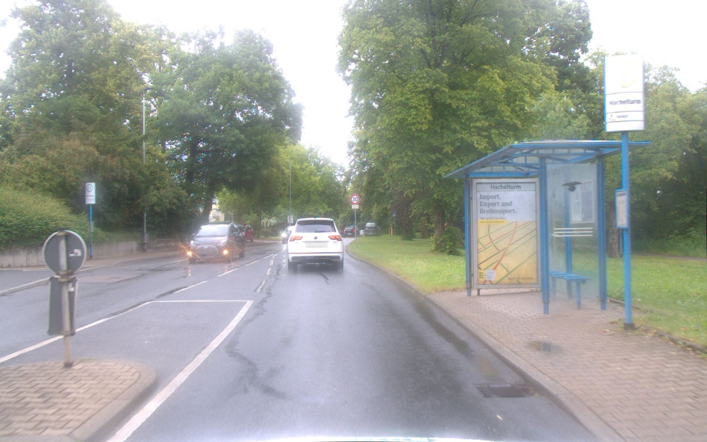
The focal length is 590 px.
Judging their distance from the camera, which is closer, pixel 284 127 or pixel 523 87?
pixel 523 87

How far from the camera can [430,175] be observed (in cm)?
2385

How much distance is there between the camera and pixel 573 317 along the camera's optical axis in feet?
27.5

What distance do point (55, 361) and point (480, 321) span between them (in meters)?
5.41

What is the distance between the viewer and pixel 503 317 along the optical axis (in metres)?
8.78

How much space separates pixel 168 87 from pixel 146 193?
12.8 meters

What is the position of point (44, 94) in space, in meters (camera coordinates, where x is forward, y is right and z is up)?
(32.60, -17.26, 6.41)

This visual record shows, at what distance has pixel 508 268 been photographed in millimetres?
11404

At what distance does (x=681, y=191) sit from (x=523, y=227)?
139 ft

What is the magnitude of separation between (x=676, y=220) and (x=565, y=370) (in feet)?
162

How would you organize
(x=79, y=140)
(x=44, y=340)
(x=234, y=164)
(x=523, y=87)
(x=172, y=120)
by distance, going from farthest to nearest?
(x=234, y=164) → (x=172, y=120) → (x=79, y=140) → (x=523, y=87) → (x=44, y=340)

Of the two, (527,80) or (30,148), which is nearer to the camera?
(527,80)

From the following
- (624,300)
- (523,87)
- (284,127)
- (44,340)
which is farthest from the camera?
(284,127)

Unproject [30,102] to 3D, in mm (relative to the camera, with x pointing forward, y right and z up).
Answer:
(32742, -18134, 6036)

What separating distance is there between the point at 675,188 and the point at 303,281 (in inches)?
1853

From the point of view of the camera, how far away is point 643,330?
716 cm

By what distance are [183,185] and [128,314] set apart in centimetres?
3514

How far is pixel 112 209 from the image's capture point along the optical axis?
2923 centimetres

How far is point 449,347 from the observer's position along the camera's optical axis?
718 cm

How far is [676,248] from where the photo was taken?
38.1 meters

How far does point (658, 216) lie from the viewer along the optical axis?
47.0m

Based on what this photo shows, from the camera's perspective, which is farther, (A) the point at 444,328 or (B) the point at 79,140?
(B) the point at 79,140

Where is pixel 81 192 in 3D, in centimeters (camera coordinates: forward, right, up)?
(2653, -1240, 105)
